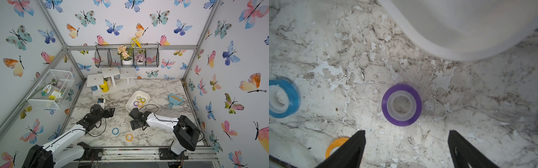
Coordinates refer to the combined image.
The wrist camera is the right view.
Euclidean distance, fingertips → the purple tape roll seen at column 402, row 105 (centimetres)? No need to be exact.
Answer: 4 cm
